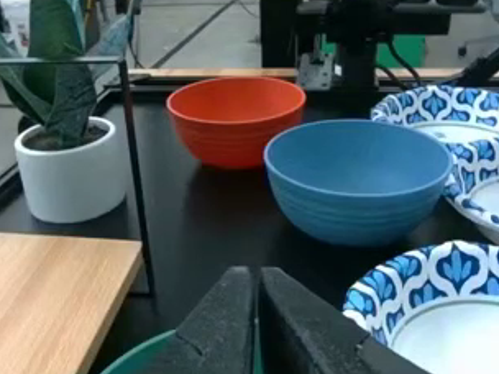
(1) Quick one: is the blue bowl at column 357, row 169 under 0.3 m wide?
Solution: yes
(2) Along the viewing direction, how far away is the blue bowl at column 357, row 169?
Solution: 0.49 m
